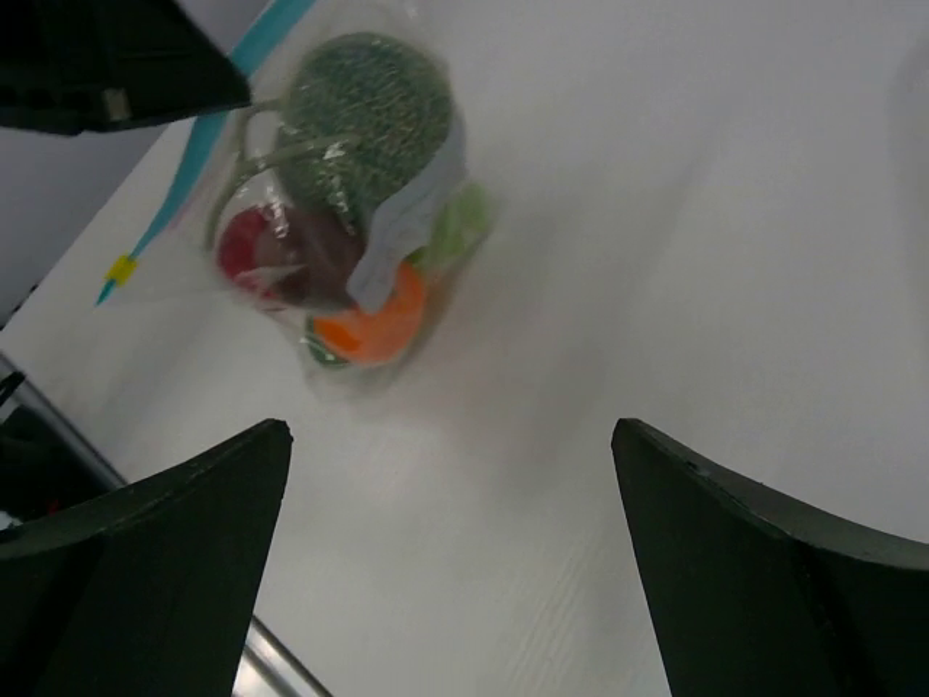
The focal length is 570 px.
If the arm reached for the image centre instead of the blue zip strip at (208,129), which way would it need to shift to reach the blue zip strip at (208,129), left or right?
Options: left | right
left
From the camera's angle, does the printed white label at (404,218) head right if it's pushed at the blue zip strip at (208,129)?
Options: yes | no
no
